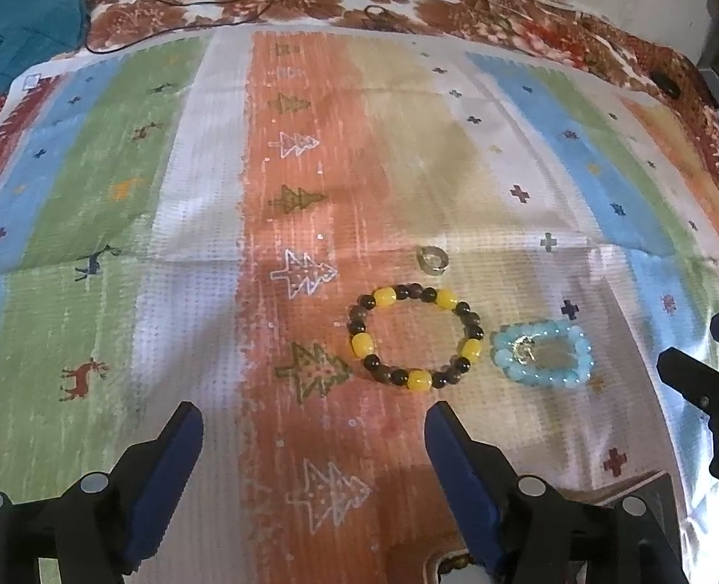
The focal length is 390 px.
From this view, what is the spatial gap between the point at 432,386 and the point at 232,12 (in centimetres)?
61.0

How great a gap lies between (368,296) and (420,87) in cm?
28.2

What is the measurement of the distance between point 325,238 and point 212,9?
1.726ft

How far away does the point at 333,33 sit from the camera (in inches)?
17.79

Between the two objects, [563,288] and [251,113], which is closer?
[563,288]

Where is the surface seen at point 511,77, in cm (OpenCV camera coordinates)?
(22.4, -30.5, 46.0)

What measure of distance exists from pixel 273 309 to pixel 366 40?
1.398ft

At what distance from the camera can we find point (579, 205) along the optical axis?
0.313 m

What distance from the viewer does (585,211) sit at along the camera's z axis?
31.0 centimetres

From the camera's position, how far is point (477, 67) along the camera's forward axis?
455mm

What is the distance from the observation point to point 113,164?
10.51 inches

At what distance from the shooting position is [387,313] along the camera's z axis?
0.755ft

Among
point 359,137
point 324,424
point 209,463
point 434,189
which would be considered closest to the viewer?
point 209,463

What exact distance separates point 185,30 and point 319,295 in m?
0.496

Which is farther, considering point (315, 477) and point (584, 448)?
point (584, 448)

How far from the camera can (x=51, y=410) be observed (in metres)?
0.159

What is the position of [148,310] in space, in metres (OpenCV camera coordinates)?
(-0.123, 0.010, 0.202)

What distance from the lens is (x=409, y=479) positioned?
0.180 meters

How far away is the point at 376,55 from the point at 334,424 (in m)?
0.433

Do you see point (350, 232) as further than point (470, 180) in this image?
No

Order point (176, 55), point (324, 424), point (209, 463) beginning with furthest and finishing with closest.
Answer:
point (176, 55)
point (324, 424)
point (209, 463)

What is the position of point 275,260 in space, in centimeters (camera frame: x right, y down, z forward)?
(-5.2, -2.0, 23.8)

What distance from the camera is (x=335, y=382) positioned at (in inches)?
7.95
